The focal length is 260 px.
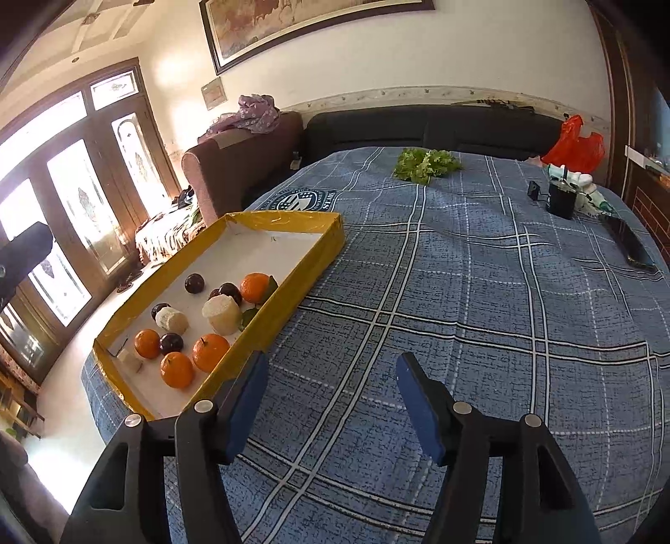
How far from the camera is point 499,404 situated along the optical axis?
0.481 ft

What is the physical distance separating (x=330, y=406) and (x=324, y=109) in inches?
78.35

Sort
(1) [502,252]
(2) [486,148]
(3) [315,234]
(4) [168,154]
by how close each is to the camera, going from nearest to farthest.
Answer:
(1) [502,252] → (3) [315,234] → (2) [486,148] → (4) [168,154]

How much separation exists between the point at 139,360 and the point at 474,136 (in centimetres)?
162.3

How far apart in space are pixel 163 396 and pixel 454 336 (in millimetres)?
282

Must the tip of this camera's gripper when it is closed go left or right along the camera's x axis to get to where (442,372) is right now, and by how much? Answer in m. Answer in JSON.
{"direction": "right", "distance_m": 0.086}

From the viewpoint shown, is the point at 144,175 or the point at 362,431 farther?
the point at 144,175

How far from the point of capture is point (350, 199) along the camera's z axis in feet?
1.386

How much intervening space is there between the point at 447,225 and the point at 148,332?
40.9 cm

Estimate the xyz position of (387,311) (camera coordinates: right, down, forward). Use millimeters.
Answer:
(53, 21, 241)

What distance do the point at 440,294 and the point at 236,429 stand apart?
0.225 meters

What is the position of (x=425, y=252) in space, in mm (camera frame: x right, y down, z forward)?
(114, -45, 296)

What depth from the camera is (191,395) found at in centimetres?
20.1

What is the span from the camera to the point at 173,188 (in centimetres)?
272.8

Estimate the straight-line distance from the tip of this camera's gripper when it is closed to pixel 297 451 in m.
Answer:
0.087

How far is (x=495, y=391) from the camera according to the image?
0.510ft

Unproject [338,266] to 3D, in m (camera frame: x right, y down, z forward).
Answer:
(0.009, -0.027, 0.308)

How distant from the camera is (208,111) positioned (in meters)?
1.935

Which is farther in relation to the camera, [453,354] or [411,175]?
[411,175]

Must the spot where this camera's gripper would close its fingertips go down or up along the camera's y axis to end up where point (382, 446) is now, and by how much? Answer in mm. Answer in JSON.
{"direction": "down", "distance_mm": 71}

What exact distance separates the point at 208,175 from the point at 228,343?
1.298 metres

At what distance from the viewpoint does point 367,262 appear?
30.2 cm

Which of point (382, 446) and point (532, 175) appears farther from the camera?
point (532, 175)

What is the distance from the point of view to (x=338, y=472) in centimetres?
14.0

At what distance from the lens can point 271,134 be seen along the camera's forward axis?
4.633 feet

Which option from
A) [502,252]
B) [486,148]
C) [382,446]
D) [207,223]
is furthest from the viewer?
[207,223]

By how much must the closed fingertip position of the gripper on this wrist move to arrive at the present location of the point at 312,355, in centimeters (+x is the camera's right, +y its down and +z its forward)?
(-1.8, 2.2, 9.0)
